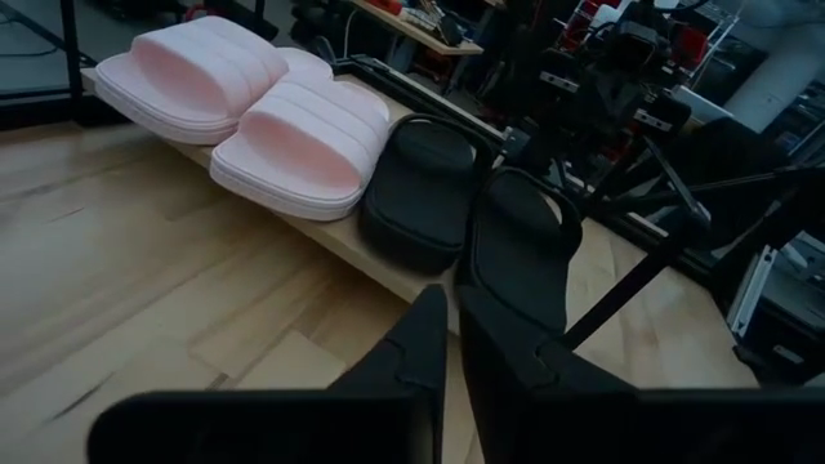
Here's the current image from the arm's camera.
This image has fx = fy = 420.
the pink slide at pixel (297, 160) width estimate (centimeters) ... 9.7
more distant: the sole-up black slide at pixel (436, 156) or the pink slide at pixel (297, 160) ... sole-up black slide
